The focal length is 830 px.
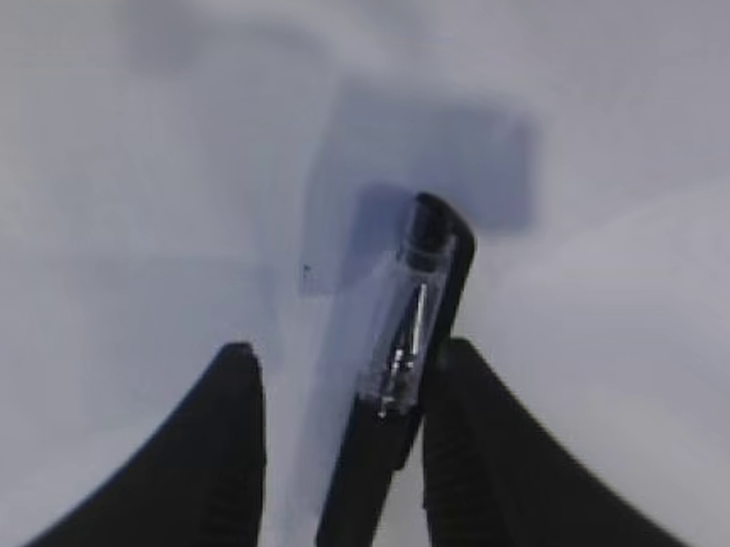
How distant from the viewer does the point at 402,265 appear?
0.137m

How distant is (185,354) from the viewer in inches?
5.73

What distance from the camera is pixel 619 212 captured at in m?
0.144

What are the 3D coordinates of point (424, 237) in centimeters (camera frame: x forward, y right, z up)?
(13.4, 1.0, 0.6)

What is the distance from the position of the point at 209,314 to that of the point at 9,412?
0.039m

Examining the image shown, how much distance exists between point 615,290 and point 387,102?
0.053 metres

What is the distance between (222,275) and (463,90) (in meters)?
0.051

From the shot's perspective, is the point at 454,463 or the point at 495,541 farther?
the point at 454,463

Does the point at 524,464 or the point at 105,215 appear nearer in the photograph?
the point at 524,464

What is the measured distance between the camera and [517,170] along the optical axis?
0.457 ft

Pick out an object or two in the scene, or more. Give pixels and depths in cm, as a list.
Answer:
- ballpoint pen [397, 378]: 14.1 cm

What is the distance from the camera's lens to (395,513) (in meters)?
0.162

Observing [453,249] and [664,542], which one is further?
[453,249]

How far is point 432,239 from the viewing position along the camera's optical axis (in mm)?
134

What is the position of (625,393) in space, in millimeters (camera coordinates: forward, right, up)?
(157, 48, -22)

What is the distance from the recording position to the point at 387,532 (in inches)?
6.43

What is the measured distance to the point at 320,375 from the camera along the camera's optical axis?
149mm

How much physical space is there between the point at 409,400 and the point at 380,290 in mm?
19
